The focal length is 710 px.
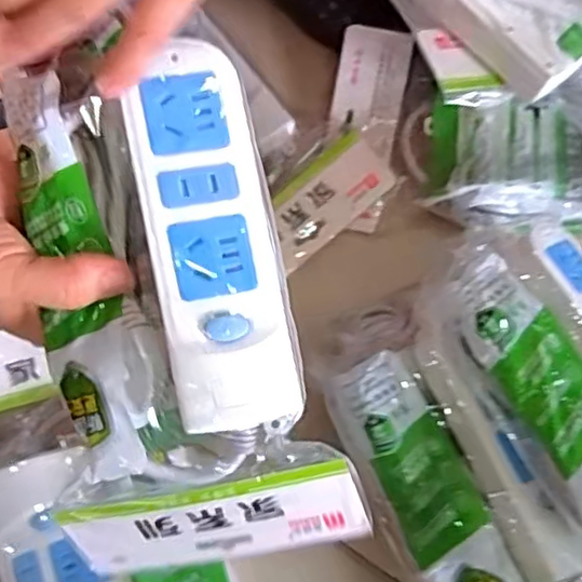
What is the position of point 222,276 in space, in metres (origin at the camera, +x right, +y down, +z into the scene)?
(-0.029, -0.006, 0.314)

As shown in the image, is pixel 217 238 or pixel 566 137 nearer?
pixel 217 238

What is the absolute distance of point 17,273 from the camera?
0.308 meters

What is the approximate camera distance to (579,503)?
372mm

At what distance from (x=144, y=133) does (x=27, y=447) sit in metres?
0.261

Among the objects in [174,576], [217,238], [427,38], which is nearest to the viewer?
[217,238]

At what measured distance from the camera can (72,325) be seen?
325mm

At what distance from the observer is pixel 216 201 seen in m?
0.316

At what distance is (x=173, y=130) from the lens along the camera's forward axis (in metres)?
0.318

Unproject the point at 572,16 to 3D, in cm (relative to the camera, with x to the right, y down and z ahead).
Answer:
(18.7, -18.2, 47.2)

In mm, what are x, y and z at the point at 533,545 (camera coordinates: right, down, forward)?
(139, 146, 392)

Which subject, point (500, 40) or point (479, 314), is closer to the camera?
point (479, 314)

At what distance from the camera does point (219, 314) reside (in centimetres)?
31.1

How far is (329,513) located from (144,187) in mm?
173

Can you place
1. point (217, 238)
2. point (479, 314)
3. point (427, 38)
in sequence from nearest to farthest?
point (217, 238)
point (479, 314)
point (427, 38)

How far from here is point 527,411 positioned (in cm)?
38.3

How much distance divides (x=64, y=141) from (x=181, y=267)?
7.6 centimetres

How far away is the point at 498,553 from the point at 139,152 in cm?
28.9

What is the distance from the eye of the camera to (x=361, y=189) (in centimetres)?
55.0

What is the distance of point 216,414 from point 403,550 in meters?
0.186

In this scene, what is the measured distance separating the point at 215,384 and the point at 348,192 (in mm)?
278

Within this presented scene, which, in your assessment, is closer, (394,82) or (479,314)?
(479,314)

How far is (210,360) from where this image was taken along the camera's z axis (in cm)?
30.7
